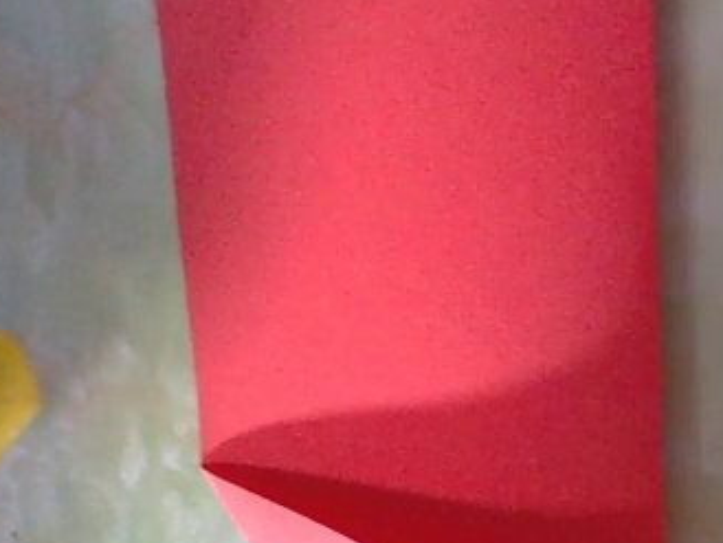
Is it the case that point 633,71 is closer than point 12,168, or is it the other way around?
point 633,71

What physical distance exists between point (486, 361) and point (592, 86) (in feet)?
0.126

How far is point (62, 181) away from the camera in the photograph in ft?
0.640

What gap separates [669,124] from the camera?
0.097 metres

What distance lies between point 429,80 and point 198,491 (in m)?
0.096

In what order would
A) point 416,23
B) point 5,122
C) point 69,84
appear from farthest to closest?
point 5,122
point 69,84
point 416,23

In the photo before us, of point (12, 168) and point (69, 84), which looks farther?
point (12, 168)

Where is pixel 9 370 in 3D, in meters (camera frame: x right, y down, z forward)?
(-0.064, 0.019, 0.168)

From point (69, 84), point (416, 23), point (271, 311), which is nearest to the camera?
point (416, 23)

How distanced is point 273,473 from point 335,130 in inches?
2.37

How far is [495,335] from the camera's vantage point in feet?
0.376

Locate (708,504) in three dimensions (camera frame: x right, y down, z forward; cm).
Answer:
(4.2, 2.8, 9.6)

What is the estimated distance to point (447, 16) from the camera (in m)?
0.117

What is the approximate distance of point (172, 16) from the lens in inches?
6.37

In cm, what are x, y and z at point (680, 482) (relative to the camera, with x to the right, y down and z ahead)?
(3.9, 2.6, 9.9)

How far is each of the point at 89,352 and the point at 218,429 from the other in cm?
4.6

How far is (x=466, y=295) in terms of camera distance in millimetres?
118

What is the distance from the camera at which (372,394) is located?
0.133m

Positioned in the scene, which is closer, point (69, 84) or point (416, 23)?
point (416, 23)

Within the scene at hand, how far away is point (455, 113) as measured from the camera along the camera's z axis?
0.117 metres

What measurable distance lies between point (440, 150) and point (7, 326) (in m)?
0.143

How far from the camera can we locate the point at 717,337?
95mm

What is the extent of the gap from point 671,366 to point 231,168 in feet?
0.278
